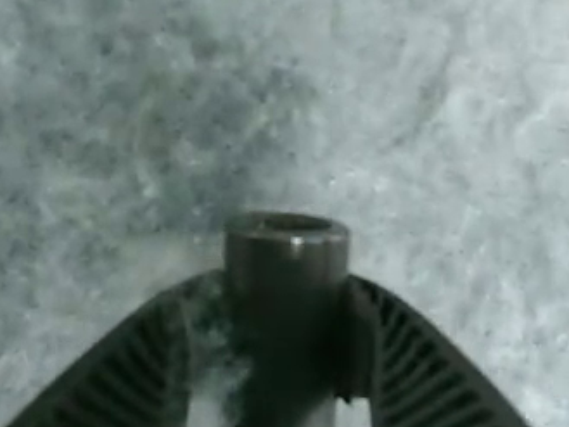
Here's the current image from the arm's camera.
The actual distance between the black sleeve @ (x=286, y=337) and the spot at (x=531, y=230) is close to 4 inches.
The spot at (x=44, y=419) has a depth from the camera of 4 inches.
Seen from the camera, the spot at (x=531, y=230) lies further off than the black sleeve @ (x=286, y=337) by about 3 inches.
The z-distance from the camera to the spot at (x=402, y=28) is 8 inches.
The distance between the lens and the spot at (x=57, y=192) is 7 inches.
